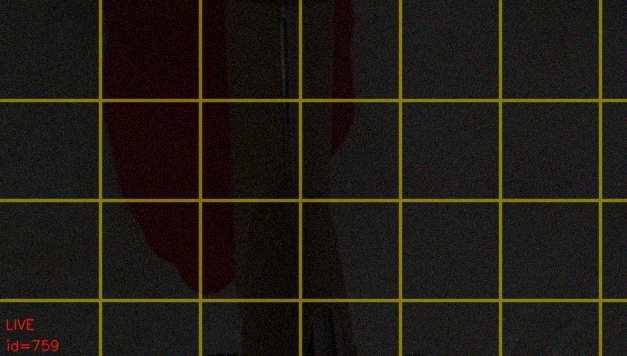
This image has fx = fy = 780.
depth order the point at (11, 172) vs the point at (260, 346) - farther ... The point at (11, 172).
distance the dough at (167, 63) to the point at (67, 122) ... 3.6 cm.
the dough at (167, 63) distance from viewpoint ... 25.0 cm.
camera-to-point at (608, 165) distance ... 36.6 cm.
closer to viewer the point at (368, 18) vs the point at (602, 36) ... The point at (368, 18).
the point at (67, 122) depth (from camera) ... 24.7 cm.
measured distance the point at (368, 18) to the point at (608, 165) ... 15.7 cm.
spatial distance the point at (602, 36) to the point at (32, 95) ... 22.7 cm.
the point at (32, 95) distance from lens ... 24.0 cm.
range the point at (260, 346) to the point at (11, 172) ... 14.0 cm.
